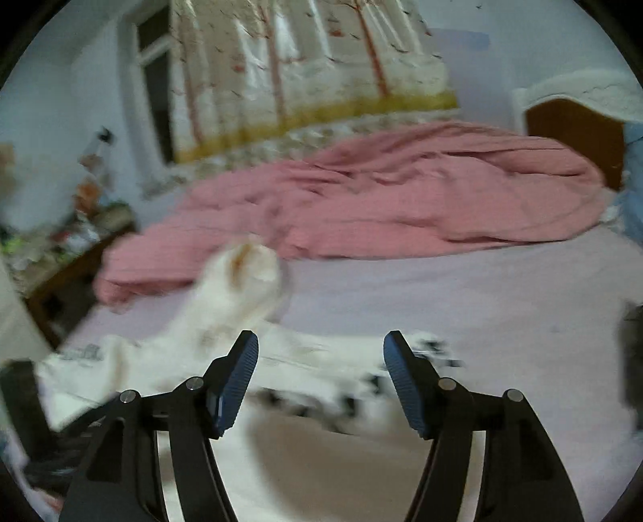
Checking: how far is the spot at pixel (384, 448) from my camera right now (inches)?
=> 7.0 inches, roughly.
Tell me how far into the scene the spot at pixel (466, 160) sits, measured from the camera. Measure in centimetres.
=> It's about 46.7 centimetres away.
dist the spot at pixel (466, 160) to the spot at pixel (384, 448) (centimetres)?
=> About 58.6 centimetres.
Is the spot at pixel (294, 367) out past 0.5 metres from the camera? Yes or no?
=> No.
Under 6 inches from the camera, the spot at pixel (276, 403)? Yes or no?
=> No.
